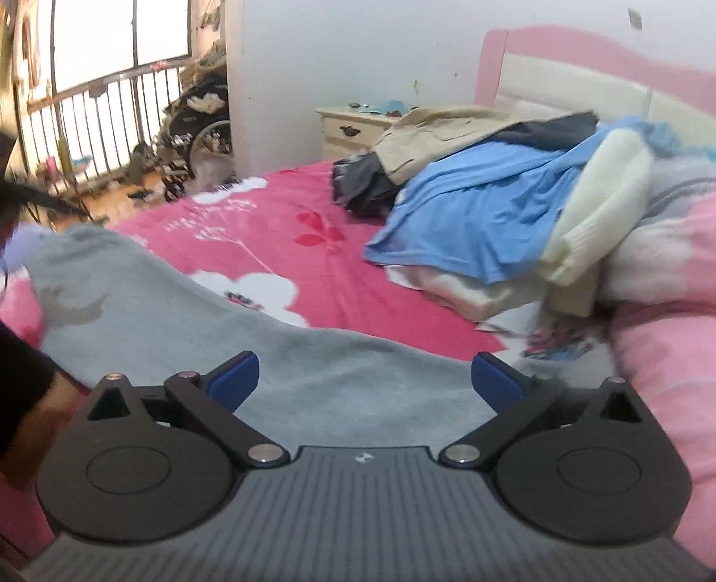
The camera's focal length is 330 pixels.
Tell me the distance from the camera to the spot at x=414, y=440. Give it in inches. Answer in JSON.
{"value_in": 9.6}

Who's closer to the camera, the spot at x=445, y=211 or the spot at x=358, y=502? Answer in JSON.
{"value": "spot at x=358, y=502"}

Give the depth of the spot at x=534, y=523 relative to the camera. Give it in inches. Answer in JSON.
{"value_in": 1.5}

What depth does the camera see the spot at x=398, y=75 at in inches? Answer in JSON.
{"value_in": 53.4}

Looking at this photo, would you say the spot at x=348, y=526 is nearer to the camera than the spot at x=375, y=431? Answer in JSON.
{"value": true}

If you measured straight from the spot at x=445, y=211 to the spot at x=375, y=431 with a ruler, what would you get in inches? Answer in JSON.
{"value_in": 10.5}

